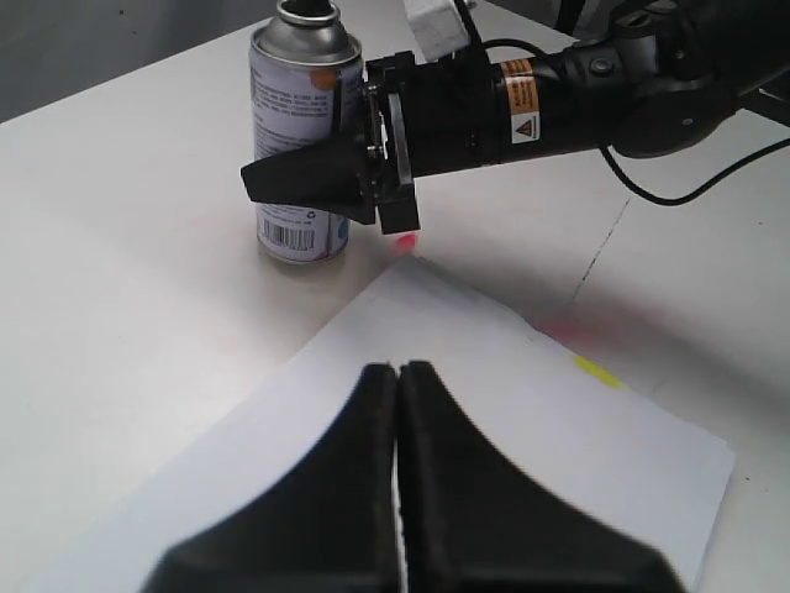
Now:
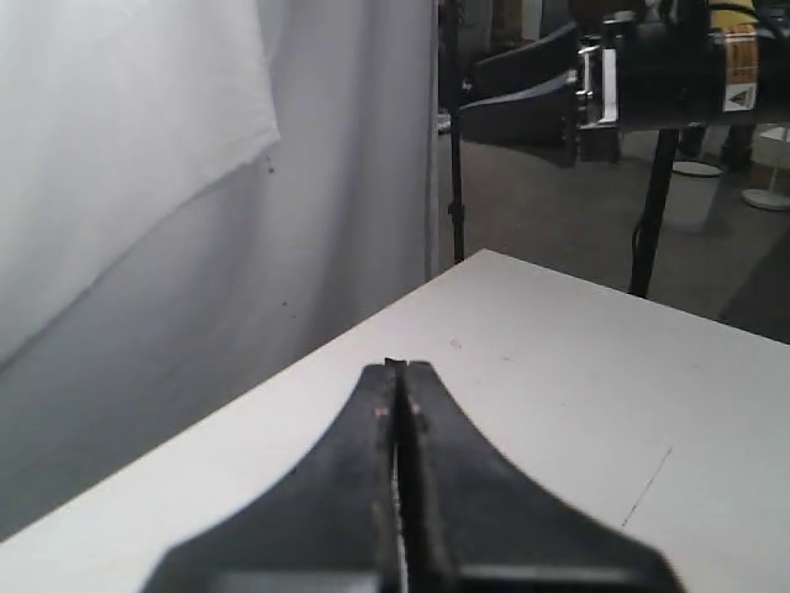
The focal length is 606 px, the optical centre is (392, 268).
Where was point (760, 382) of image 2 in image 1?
[720, 143]
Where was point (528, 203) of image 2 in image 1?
out of view
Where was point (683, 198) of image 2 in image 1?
out of view
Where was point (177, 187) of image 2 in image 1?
out of view
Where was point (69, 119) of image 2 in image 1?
out of view
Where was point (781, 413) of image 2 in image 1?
[743, 176]
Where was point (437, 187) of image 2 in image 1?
out of view
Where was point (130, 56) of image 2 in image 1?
out of view
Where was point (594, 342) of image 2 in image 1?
hidden
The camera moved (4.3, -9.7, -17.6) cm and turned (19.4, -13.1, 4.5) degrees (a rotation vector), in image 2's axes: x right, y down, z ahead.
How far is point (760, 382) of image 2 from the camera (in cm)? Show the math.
Match in image 1: (720, 143)
Lens distortion: small
Without the rotation = (720, 143) rotated by (-19.4, 13.1, -4.5) degrees = (914, 312)
Disparity in x = 914 - 760 = 154 px
Pixels from centre = 914 - 392 = 522 px
Depth = (focal length · move right - pixels from centre · move ahead) / disparity = (606 · 4.3 - 522 · (-17.6)) / 154 = (2605.8 - (-9187.2)) / 154 = 11793 / 154 = 76.6 cm
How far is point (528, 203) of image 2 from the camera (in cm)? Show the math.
Match in image 1: out of view, so can't triangulate
Depth ≈ 352.4 cm
